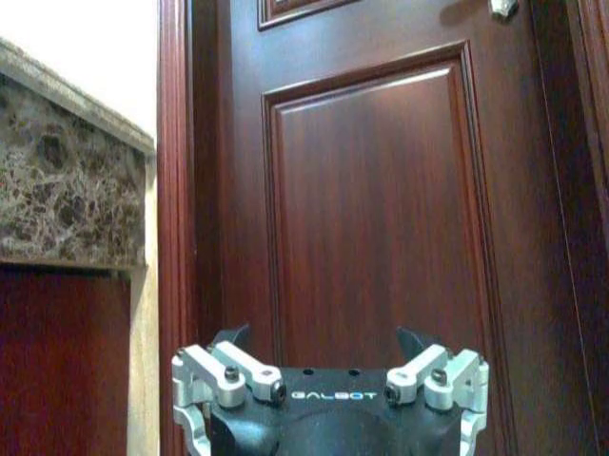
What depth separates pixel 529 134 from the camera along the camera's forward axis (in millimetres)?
603

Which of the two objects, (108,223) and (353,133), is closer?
(108,223)

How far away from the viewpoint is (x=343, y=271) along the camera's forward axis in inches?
26.57

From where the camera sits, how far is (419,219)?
644 mm

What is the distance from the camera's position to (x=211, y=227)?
2.371 feet

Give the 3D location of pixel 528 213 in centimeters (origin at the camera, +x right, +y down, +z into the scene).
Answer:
(42.0, -2.8, 59.1)

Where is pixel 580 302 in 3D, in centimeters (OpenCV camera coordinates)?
(47.0, 9.0, 53.4)

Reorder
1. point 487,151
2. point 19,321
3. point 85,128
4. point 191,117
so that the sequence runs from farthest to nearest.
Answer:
point 191,117
point 487,151
point 85,128
point 19,321

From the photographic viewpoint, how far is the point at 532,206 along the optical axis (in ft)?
1.94

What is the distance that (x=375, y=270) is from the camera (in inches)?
25.88

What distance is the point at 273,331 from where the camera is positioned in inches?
27.66

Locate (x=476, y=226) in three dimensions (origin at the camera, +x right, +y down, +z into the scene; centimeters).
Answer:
(33.2, -0.9, 61.4)

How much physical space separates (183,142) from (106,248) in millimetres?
222

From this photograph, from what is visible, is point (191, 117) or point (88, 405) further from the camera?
point (191, 117)

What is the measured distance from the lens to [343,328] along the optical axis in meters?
0.66

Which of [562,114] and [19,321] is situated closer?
[19,321]

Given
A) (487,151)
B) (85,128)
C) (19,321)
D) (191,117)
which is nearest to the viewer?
(19,321)

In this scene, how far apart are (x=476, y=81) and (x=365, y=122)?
0.23 metres

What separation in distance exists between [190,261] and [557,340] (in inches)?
28.08

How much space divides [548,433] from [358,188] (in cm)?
48.5

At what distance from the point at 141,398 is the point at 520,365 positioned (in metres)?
0.76

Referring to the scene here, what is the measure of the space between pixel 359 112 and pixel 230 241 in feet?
1.23

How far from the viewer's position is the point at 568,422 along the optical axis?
545mm
